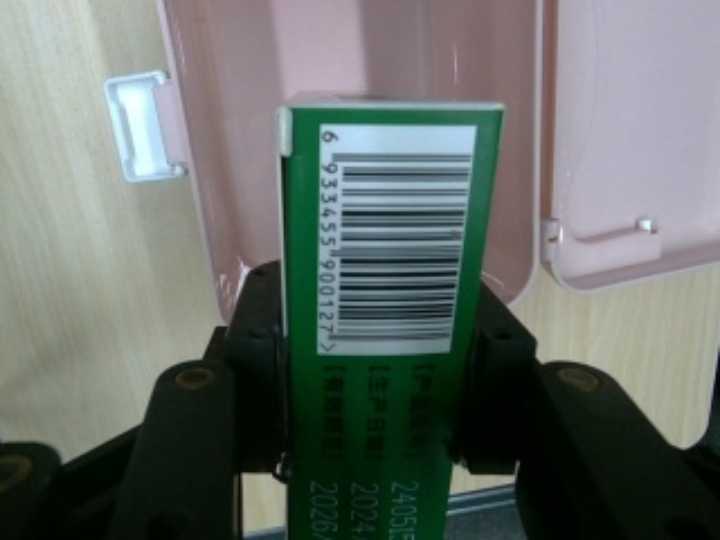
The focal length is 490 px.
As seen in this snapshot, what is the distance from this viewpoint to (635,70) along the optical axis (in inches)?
10.69

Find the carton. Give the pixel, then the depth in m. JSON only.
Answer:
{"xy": [390, 280], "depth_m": 0.074}

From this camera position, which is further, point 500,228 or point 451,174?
point 500,228

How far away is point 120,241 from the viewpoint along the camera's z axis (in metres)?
0.33

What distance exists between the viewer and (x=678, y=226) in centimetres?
30.2

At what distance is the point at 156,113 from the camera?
0.689 ft

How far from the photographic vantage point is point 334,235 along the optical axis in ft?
0.23

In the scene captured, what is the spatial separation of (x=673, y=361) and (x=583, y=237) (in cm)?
24.3

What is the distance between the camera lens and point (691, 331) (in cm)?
44.3

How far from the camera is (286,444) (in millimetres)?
83

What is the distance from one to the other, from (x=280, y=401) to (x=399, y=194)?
0.126ft

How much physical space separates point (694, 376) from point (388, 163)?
0.50 metres

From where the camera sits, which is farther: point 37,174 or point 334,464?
point 37,174

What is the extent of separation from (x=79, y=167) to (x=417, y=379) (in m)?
0.31

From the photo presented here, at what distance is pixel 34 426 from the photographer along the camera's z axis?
1.161 ft

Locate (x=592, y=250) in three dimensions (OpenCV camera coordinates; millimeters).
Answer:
(127, -11, 280)

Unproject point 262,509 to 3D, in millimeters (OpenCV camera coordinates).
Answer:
(-85, 207, 415)
